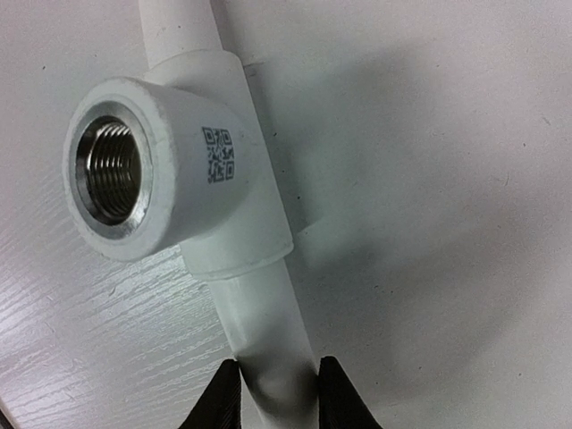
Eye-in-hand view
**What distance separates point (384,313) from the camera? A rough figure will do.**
Approximately 4 in.

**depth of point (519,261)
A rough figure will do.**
Close to 4 in.

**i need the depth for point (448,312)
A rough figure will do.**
4 in, roughly.

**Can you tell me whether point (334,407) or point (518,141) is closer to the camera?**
The nearer one is point (334,407).

